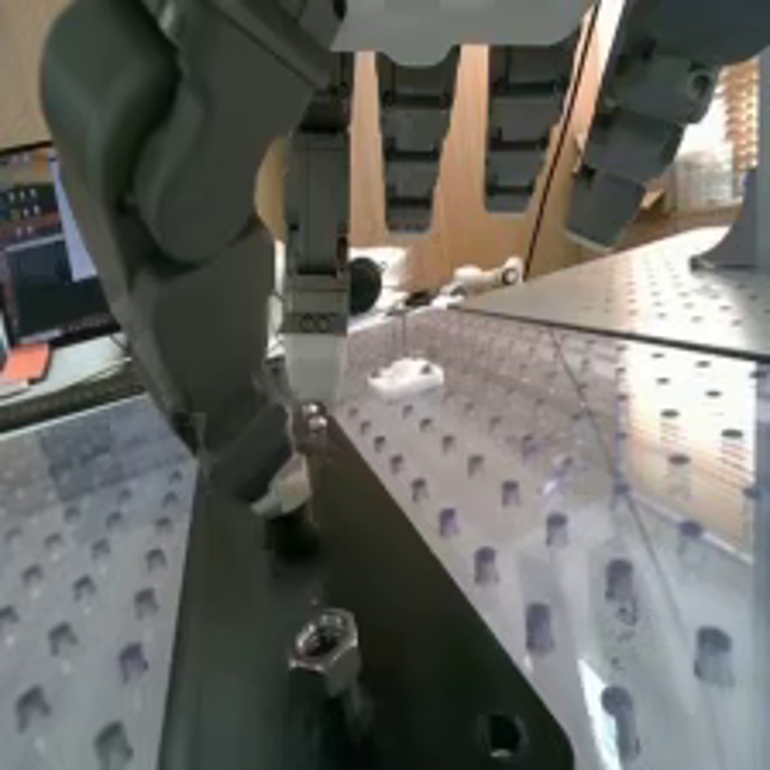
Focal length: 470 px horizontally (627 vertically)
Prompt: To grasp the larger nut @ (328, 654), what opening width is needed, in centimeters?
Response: 1.2

